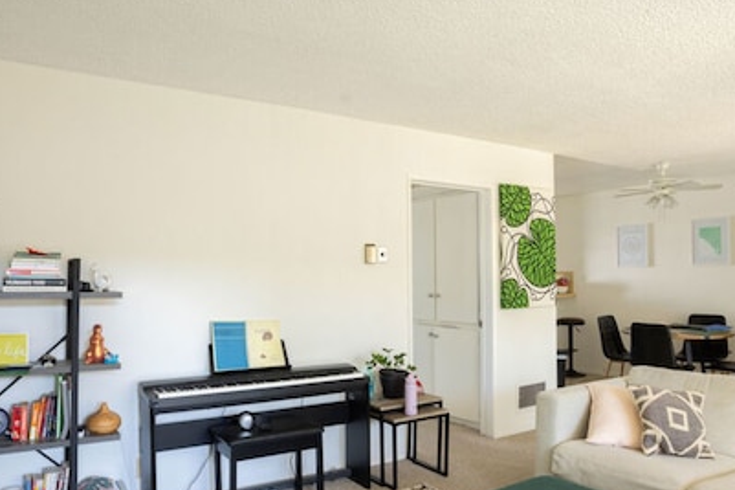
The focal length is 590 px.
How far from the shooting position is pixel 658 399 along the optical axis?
2.98m

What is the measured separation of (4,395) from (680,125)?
4.62m

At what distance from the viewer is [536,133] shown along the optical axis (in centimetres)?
451

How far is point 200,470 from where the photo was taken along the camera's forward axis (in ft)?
11.2

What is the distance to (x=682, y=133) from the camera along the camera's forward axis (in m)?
4.55

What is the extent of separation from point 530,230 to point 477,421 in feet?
5.55

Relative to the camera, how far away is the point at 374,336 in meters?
4.13

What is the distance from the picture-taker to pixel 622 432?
3008mm

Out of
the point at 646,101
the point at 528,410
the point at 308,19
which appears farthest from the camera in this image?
the point at 528,410

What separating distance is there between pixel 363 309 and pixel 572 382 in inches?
169

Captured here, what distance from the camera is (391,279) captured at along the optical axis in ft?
13.8

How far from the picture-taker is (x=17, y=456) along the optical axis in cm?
295

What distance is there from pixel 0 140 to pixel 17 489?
5.69ft

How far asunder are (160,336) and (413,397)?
1.59m

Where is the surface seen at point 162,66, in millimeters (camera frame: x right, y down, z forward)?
(-1071, -921, 3150)

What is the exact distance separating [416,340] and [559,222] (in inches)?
148

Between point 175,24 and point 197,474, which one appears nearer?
point 175,24

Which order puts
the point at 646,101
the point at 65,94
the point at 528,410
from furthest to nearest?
the point at 528,410
the point at 646,101
the point at 65,94

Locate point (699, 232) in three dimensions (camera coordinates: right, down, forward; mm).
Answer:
(3754, -133, 6708)

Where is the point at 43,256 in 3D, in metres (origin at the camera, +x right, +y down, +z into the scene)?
(-1.59, 0.06, 2.90)

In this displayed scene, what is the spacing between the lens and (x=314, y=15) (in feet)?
8.42

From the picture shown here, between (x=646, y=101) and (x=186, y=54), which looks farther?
(x=646, y=101)

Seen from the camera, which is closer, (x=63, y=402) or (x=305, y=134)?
(x=63, y=402)
